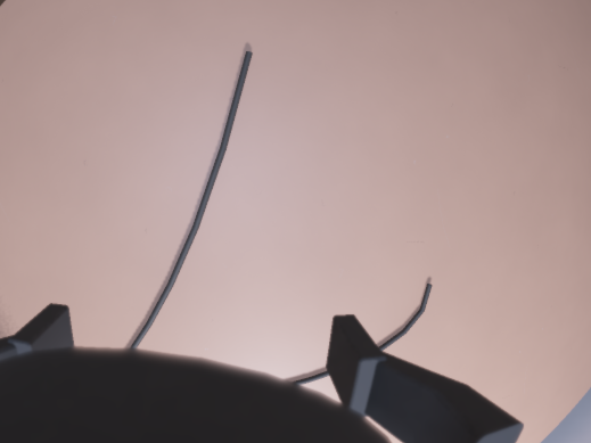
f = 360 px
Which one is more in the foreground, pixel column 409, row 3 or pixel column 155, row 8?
Pixel column 155, row 8
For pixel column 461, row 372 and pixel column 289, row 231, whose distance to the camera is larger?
Pixel column 461, row 372
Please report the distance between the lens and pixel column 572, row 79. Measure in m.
0.252 m
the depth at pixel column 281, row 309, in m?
0.235 m
